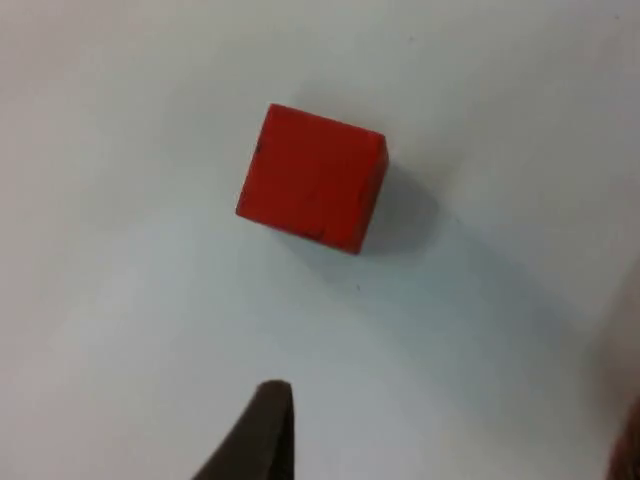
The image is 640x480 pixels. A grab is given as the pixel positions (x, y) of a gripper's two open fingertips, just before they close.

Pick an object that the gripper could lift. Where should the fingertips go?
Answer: [[243, 166], [398, 212]]

